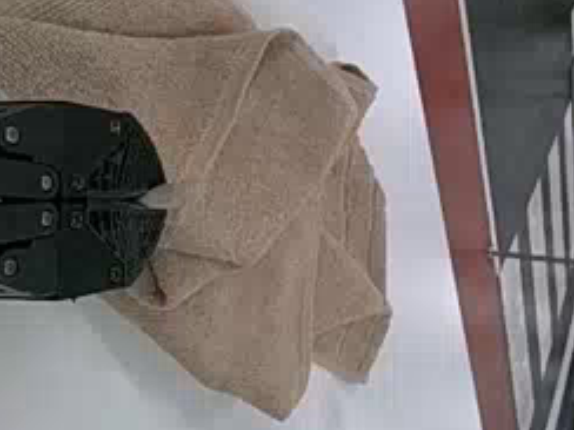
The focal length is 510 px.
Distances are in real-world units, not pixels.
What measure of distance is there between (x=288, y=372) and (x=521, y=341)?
4.833m

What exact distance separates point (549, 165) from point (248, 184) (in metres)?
5.384

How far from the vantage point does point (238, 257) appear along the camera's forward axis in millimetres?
297

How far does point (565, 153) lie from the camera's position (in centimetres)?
563.7

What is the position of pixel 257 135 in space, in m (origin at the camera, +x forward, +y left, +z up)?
(0.299, 0.016, 0.047)

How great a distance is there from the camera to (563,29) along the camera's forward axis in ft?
17.323

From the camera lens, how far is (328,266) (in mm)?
395

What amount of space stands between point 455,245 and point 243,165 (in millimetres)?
2941

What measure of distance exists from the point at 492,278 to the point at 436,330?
10.955ft

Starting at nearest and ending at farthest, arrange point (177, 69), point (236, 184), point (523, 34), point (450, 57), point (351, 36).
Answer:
point (177, 69)
point (236, 184)
point (351, 36)
point (450, 57)
point (523, 34)

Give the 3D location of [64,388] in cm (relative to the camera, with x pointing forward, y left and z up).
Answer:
(27.7, 11.4, -9.0)

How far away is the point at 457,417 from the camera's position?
747 millimetres

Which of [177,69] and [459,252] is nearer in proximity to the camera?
[177,69]

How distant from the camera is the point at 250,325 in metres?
0.332

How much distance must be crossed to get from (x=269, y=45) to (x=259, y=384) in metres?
0.210

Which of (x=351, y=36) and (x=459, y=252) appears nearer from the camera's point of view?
(x=351, y=36)

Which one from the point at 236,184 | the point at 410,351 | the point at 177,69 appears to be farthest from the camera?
the point at 410,351

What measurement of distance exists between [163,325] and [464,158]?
3.023 m

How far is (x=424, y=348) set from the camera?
2.107ft

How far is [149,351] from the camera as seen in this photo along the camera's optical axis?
31.6 cm

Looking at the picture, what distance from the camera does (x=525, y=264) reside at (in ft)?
14.540

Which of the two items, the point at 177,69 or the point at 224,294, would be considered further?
the point at 224,294

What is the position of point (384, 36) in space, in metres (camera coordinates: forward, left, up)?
(0.496, -0.098, 0.179)
